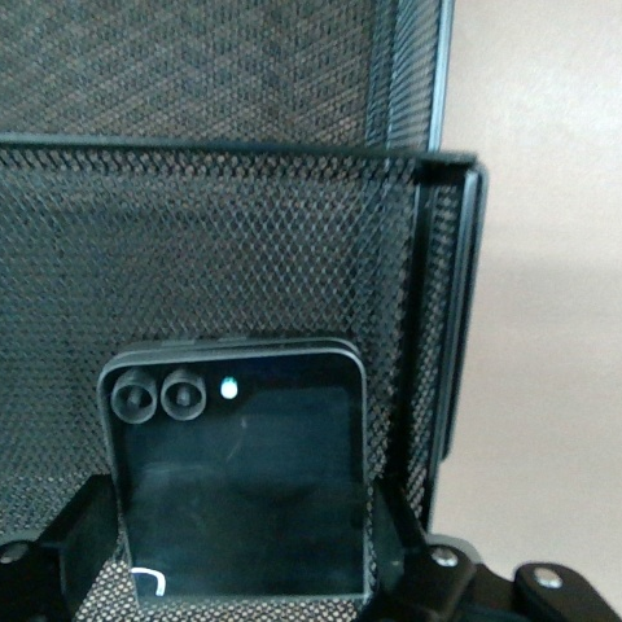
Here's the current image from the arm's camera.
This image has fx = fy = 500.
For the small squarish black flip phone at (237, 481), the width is 2.8 in.
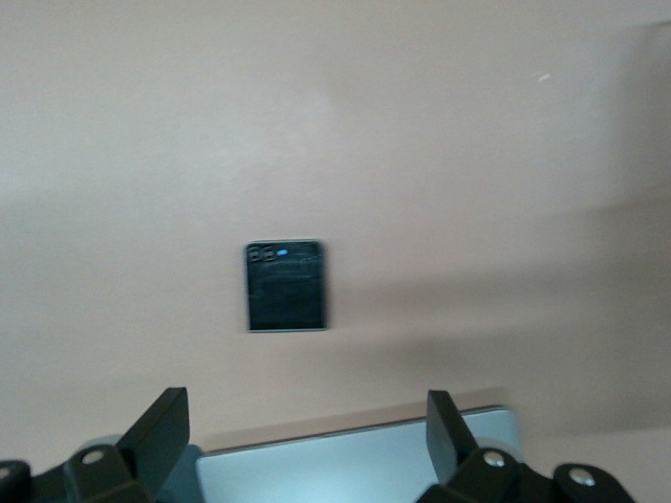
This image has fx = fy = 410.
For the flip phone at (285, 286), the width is 2.9 in.
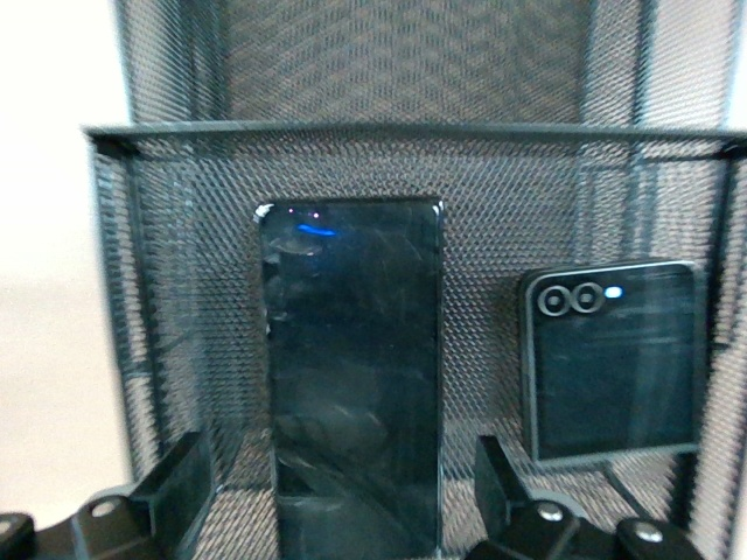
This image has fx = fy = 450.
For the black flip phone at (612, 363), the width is 3.0 in.
